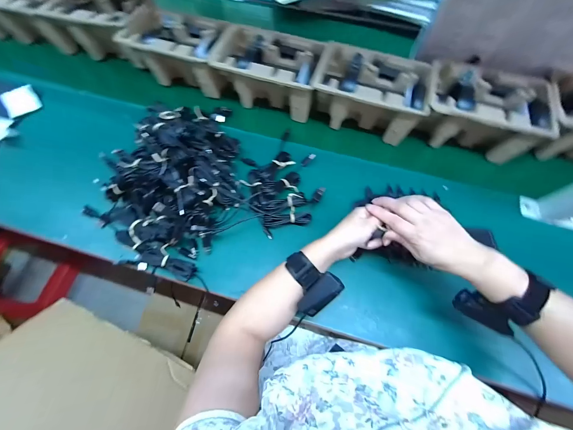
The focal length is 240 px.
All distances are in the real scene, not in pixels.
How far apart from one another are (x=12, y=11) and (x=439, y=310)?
1132mm

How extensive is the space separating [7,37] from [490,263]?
47.56 inches

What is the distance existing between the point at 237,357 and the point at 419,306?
1.031ft

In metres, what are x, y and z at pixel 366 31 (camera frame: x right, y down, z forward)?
(0.239, -0.550, 0.723)

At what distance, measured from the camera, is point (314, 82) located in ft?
1.563

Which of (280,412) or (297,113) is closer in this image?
(280,412)

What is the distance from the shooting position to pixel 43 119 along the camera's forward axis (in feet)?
1.912

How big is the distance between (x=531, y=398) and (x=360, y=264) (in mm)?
312

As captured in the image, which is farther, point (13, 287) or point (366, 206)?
point (13, 287)

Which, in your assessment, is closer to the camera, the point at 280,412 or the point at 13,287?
the point at 280,412

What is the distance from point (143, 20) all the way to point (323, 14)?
0.504 meters

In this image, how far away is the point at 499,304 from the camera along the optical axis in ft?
1.000

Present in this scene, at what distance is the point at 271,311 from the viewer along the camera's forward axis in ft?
1.135

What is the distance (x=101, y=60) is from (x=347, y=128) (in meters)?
0.702

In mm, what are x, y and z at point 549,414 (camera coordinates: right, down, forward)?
(386, 292, 354)

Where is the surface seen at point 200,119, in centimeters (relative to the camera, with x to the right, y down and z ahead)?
(-18.7, -20.7, 52.2)

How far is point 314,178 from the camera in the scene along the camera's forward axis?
0.510 metres

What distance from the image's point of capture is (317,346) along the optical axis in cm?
44.9

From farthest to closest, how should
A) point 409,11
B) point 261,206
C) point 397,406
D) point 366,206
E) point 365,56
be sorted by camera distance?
point 409,11
point 365,56
point 261,206
point 366,206
point 397,406

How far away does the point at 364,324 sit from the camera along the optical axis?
0.398 meters

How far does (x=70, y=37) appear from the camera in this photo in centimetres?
60.4

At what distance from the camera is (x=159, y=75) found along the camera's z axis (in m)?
0.597

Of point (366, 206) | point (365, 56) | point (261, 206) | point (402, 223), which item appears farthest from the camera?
point (365, 56)
